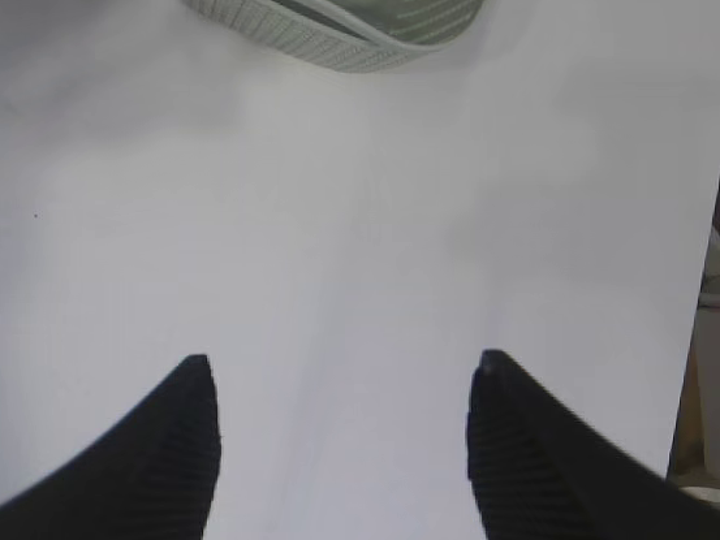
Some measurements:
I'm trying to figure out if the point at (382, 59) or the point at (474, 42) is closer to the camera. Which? the point at (382, 59)
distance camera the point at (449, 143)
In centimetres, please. approx. 37.5 cm
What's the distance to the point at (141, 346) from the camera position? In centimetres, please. approx. 31.6 cm
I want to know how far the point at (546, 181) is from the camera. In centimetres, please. approx. 40.2 cm
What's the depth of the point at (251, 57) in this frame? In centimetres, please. approx. 33.1 cm
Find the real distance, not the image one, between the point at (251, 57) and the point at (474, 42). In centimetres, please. approx. 13.7 cm
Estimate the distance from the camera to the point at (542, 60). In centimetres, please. approx. 39.9 cm
